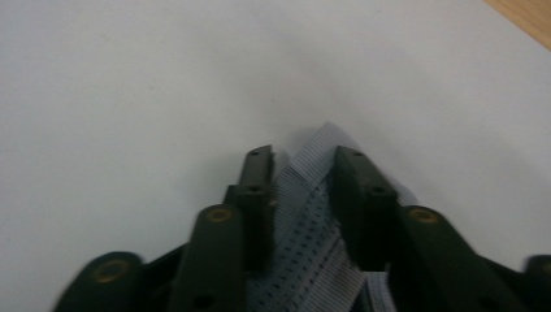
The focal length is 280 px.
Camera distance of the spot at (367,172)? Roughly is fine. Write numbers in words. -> eight centimetres
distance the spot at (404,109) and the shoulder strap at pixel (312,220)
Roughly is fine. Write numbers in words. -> seven centimetres
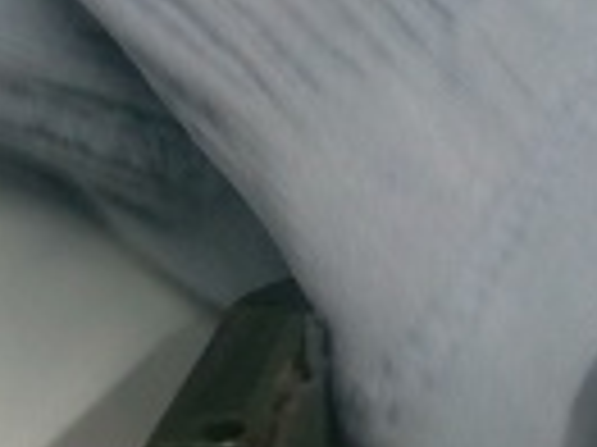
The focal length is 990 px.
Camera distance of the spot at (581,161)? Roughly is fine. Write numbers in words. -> twelve centimetres
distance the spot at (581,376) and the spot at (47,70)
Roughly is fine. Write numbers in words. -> six centimetres
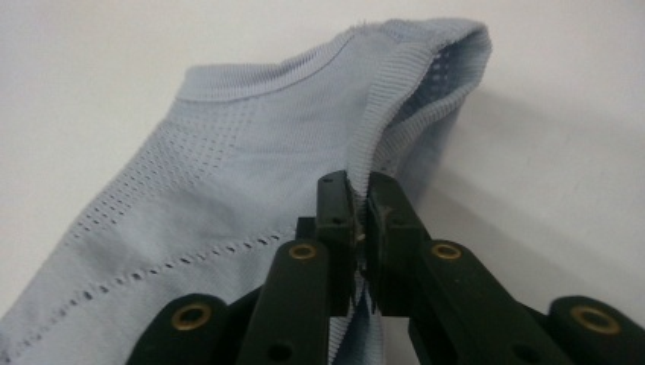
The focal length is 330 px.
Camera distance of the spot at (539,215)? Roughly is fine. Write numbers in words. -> twelve centimetres
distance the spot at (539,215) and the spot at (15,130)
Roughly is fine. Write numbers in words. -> twenty-eight centimetres
